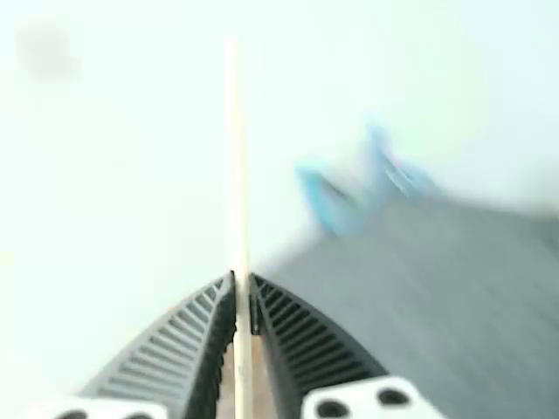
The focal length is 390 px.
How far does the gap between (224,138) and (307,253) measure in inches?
9.38

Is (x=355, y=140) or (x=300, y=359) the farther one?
(x=355, y=140)

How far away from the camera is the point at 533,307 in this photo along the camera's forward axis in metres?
0.454

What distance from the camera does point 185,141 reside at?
51.9cm

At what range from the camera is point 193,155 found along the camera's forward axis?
20.86 inches

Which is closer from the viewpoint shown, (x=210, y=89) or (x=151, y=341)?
(x=151, y=341)

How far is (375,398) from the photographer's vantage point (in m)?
0.073

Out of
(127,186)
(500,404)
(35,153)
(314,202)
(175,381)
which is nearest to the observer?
(175,381)

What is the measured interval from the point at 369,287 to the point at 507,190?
34.3 centimetres

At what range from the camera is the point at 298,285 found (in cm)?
58.8

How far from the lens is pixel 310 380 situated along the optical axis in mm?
82

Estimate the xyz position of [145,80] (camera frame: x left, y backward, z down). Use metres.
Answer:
(0.159, -0.473, -0.156)

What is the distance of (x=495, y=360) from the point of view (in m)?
0.406

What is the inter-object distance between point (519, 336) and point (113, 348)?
482mm

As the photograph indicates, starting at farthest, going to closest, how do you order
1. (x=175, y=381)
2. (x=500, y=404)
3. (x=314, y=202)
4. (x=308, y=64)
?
(x=314, y=202) → (x=308, y=64) → (x=500, y=404) → (x=175, y=381)

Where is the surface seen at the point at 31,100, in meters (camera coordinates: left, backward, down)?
(0.254, -0.406, -0.113)

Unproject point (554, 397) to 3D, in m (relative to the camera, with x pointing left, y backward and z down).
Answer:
(-0.253, -0.358, 0.171)

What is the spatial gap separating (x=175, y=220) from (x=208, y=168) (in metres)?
0.084

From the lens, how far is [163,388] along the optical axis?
0.261 ft

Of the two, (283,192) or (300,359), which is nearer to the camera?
(300,359)

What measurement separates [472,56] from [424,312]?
0.426 metres

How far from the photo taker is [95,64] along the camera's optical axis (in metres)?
0.438

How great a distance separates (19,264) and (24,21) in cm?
24.9
